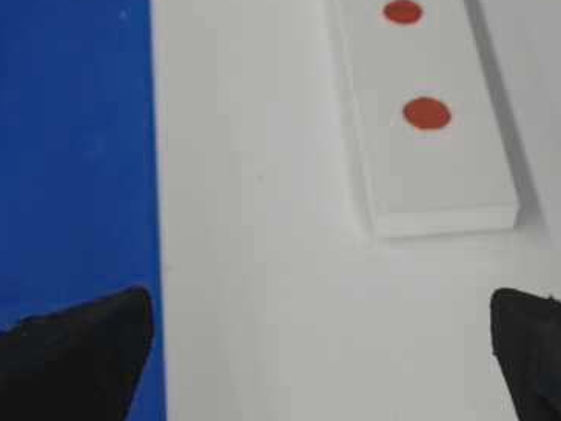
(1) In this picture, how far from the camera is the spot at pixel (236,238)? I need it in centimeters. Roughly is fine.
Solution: It's roughly 39 centimeters from the lens.
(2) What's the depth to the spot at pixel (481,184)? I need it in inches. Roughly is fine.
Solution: The depth is 15 inches.
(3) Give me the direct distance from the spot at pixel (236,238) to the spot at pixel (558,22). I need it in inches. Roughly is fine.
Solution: It comes to 7 inches.
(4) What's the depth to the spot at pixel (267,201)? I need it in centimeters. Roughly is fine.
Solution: 40 centimeters or so.
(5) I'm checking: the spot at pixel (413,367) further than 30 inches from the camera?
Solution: Nope.
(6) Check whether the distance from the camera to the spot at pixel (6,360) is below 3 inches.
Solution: Nope.
